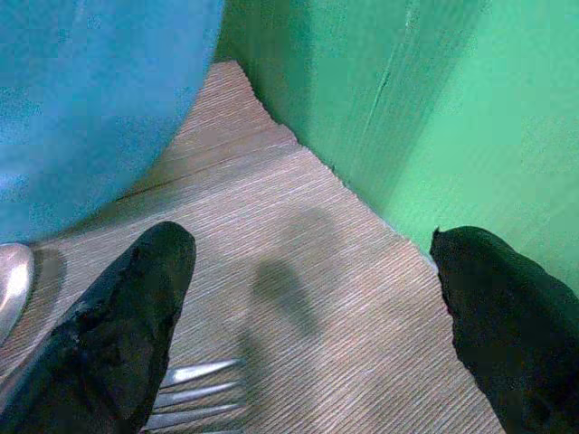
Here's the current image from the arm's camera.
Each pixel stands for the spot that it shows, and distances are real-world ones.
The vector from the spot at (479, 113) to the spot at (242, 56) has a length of 15.1 centimeters.
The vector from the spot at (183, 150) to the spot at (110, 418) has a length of 15.7 centimeters.
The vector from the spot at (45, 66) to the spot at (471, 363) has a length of 17.7 centimeters.
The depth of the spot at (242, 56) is 22.7 centimeters.
